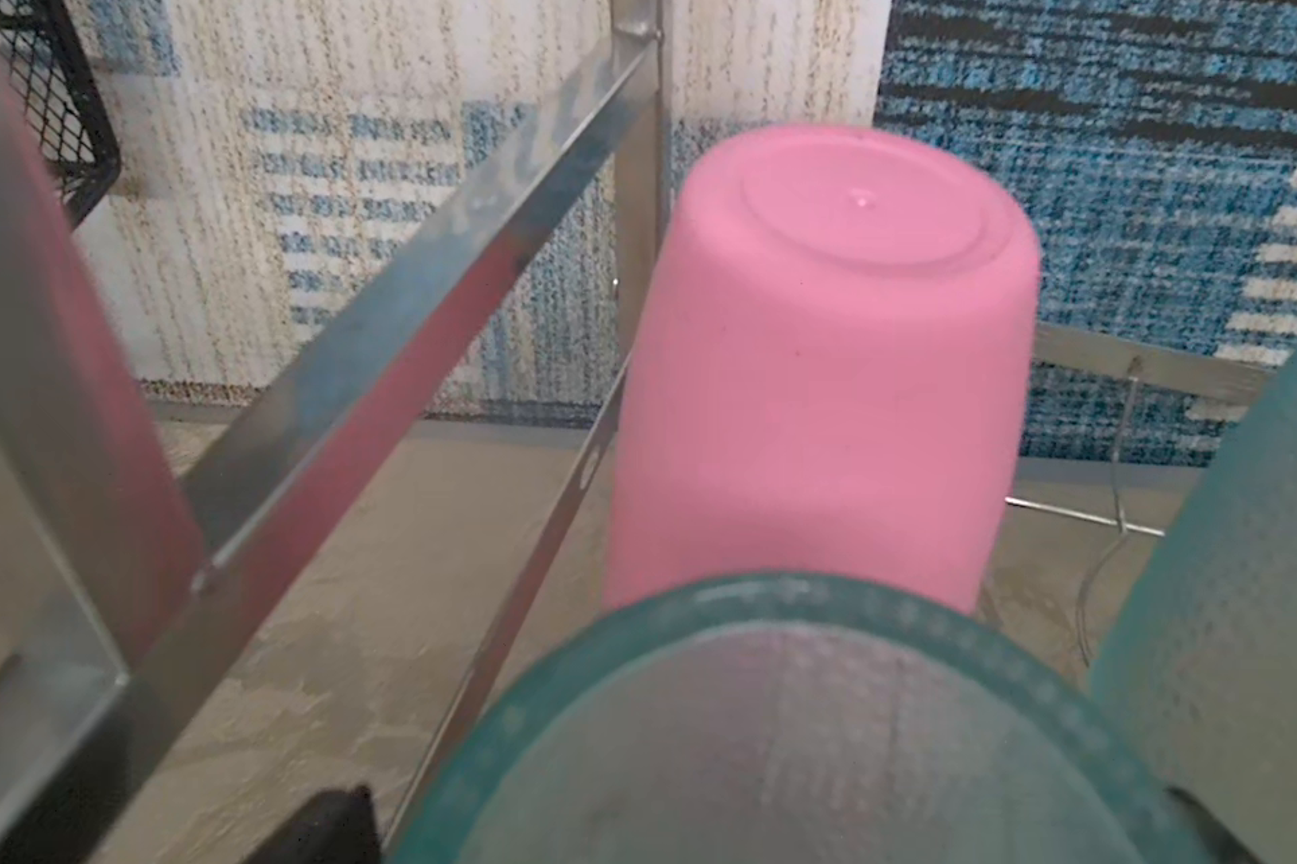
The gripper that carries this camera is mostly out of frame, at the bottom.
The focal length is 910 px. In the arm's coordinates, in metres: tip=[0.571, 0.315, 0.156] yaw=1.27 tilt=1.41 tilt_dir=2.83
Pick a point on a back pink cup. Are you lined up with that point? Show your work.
Back pink cup: pixel (824, 365)
Spot straight below the gripper: (741, 857)
Offset right in the image ≈ 0.011 m
Offset up in the image ≈ 0.056 m
Image right, in the arm's axes = (cos(yaw), sin(yaw)) = (cos(1.27), sin(1.27)) = (0.296, 0.955)
Image up, in the arm's axes = (-sin(yaw), cos(yaw)) = (-0.955, 0.296)
Move = offset right × image right + offset up × image up = 0.011 × (0.296, 0.955) + 0.056 × (-0.955, 0.296) = (-0.050, 0.027) m
New position = tip + move = (0.571, 0.315) + (-0.050, 0.027) = (0.521, 0.342) m
Length of the move = √((-0.050)² + 0.027²) = 0.057 m
Lined up (within 0.02 m)? 0.057 ≥ 0.02, so no
